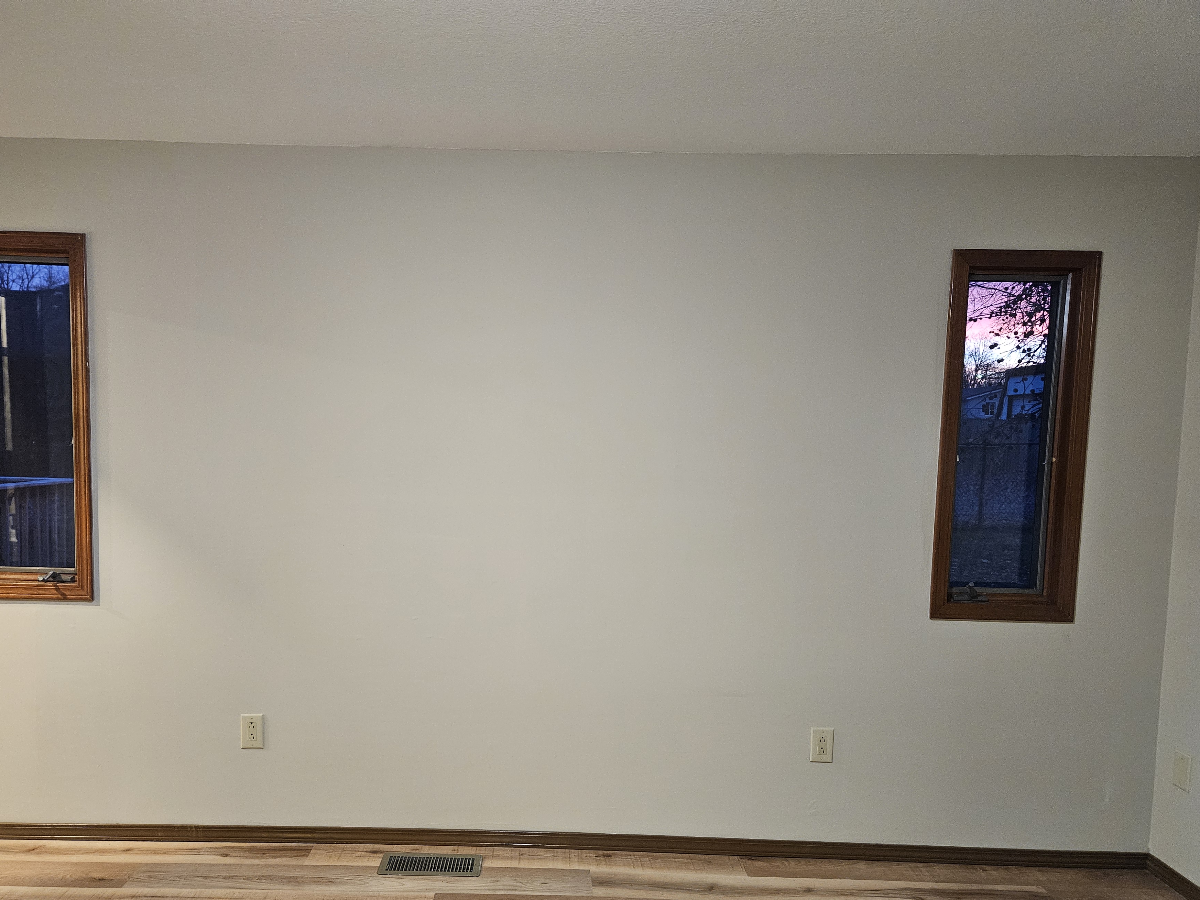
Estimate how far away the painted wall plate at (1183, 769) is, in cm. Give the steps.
Edges: (1183, 753), (1180, 789)
True span ≈ 12.0 cm
Apparent span = √((1183 - 1180)² + (789 - 753)²) = 36 px
Focal length ≈ 910 px
Distance = focal length · true span / apparent span = 910 · 12.0 / 36 = 303.3 cm
